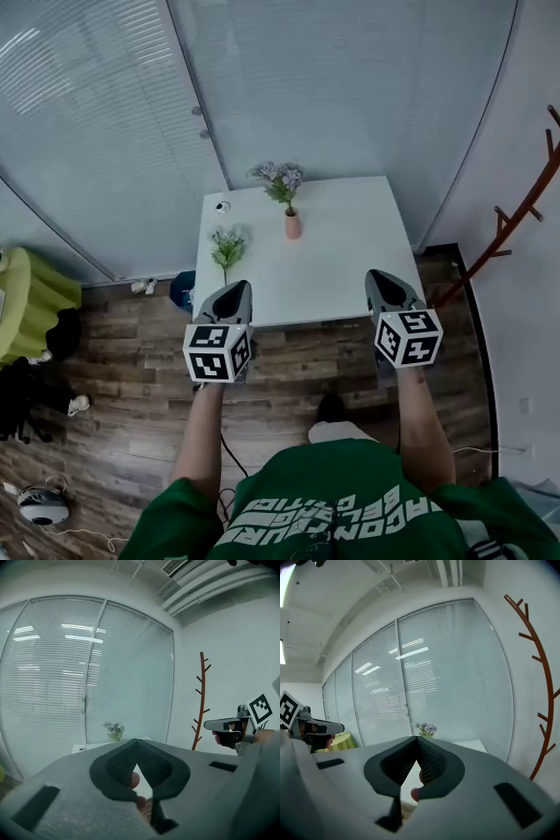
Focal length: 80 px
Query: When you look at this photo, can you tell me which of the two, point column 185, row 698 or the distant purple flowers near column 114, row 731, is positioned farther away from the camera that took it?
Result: point column 185, row 698
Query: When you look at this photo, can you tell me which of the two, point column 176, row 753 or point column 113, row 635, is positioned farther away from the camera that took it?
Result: point column 113, row 635
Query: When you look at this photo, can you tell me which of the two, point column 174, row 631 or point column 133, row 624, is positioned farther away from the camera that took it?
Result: point column 174, row 631
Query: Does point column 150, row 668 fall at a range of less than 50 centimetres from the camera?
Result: nope
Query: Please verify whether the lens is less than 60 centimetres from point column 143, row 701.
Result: nope
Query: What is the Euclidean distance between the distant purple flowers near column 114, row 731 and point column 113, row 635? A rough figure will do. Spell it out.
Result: ninety-one centimetres
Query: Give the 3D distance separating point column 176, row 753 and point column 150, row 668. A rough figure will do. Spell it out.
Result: ninety-nine centimetres
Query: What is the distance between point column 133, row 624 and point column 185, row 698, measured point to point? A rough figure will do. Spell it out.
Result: one hundred twenty-six centimetres
